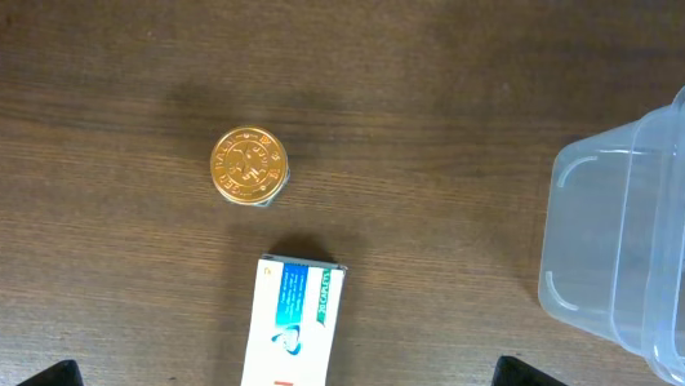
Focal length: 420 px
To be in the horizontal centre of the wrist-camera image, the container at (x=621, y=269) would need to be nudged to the left.
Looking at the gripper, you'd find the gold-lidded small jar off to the left in this shot.
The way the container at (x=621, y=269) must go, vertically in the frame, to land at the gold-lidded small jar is up.
